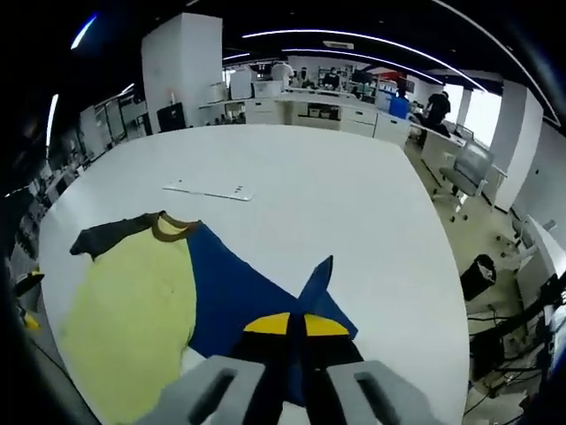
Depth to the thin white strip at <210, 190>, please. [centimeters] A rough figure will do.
41cm
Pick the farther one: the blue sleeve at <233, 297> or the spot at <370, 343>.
The blue sleeve at <233, 297>
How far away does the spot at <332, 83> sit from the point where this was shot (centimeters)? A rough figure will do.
424cm
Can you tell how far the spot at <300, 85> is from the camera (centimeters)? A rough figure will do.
409cm
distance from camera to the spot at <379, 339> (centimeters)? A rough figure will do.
19cm
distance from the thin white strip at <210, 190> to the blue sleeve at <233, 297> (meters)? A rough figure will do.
0.28m
